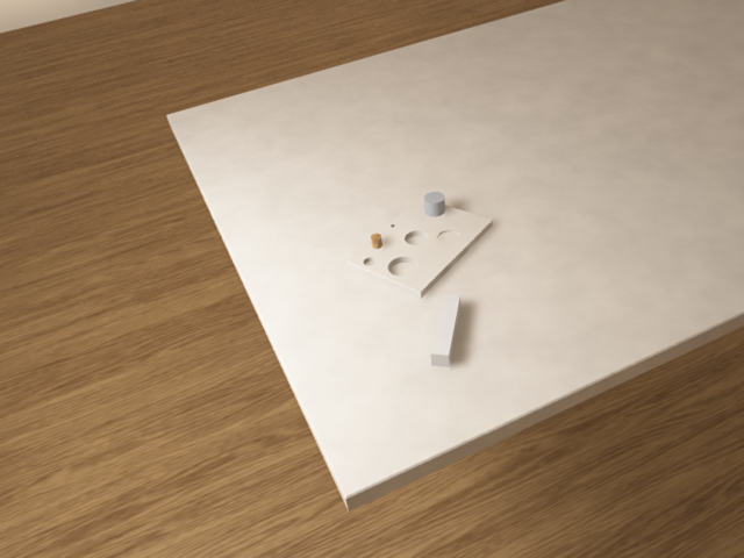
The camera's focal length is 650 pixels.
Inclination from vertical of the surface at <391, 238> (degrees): 90
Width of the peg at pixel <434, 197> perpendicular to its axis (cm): 3.3
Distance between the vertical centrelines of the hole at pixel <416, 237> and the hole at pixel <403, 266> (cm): 7.1
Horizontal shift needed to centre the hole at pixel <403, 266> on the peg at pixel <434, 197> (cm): 14.7
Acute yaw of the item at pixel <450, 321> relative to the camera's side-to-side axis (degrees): 77
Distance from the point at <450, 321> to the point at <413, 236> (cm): 22.4
